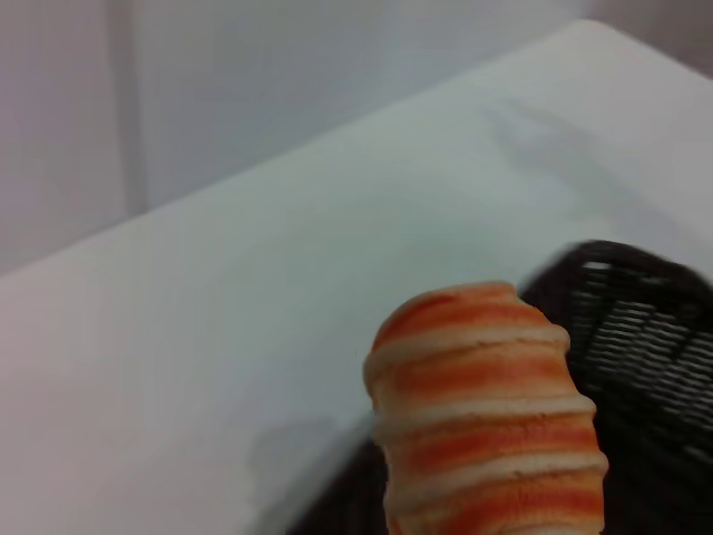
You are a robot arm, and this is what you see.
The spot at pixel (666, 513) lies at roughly 46.8 centimeters from the camera.
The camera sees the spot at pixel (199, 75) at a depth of 54.9 centimeters.
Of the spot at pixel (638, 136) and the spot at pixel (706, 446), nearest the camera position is the spot at pixel (706, 446).
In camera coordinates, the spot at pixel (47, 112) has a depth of 47.9 centimeters.
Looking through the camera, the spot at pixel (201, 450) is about 45.1 centimeters away.
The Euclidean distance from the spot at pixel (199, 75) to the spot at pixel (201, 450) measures 29.4 centimeters.
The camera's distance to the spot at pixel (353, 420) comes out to 47.9 centimeters.
